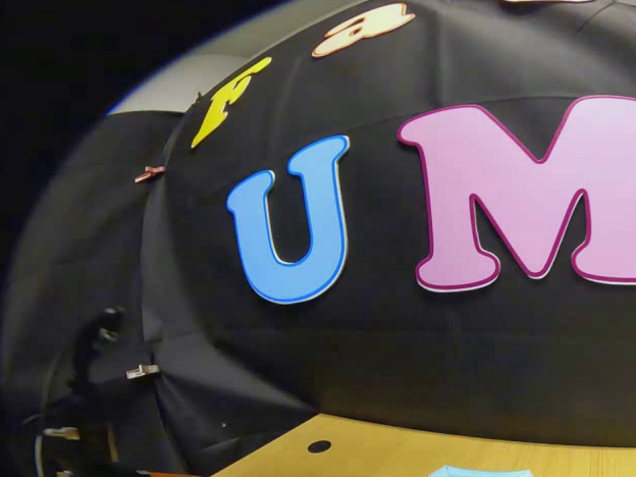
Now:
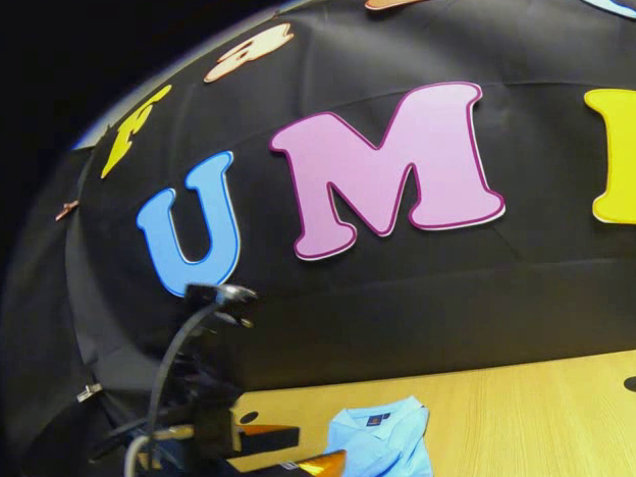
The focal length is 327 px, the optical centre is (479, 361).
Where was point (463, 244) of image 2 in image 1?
[629, 305]
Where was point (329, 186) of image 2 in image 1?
[473, 199]
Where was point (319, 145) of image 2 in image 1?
[463, 145]
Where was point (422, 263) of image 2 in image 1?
[576, 320]
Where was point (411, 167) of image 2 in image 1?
[581, 195]
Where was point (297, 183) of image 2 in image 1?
[430, 189]
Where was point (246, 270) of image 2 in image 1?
[350, 286]
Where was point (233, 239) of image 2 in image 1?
[340, 244]
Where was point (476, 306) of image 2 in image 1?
[625, 379]
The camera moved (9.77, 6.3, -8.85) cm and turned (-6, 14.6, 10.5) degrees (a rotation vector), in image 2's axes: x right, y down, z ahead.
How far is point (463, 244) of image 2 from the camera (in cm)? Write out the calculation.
Match in image 1: (629, 305)
Lens distortion: too large to triangulate
Estimated depth ≈ 50.2 cm
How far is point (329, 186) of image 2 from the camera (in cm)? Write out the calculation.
Match in image 1: (473, 199)
Lens distortion: too large to triangulate
Estimated depth ≈ 42.3 cm
